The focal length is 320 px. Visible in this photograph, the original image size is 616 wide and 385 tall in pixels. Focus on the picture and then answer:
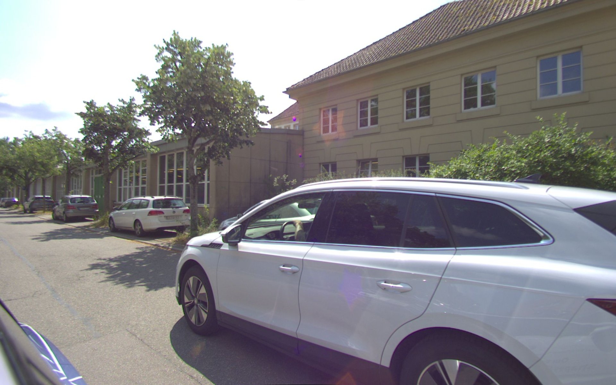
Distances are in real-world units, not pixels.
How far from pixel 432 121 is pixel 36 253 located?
580 inches

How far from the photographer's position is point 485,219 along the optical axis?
192cm

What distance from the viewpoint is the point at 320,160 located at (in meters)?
18.5

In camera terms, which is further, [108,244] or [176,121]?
[176,121]

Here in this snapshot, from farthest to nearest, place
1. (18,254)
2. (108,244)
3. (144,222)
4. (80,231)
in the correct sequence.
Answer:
(80,231), (144,222), (108,244), (18,254)

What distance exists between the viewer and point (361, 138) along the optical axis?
16.6 metres

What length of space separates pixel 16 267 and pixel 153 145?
1392cm

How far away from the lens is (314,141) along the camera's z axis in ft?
61.8

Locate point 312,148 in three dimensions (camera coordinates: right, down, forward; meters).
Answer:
(0.58, -2.50, 18.89)

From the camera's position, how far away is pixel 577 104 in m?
10.8

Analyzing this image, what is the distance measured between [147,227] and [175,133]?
3526 mm

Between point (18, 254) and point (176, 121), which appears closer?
point (18, 254)

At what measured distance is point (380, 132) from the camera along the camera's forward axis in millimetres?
15847

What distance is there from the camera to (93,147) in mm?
17883

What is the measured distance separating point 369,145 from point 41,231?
16015mm

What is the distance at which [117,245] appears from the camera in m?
10.1

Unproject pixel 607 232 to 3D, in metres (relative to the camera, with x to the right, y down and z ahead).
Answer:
(1.34, 0.18, 1.40)

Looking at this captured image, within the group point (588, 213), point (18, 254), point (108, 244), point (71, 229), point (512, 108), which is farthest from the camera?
point (71, 229)

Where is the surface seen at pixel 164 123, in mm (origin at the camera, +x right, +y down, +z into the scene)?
(-4222, -2022, 9750)

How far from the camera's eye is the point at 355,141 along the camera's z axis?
1688cm

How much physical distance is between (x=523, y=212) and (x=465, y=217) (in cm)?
28

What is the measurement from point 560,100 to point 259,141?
12709 mm

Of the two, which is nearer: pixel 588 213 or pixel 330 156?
pixel 588 213
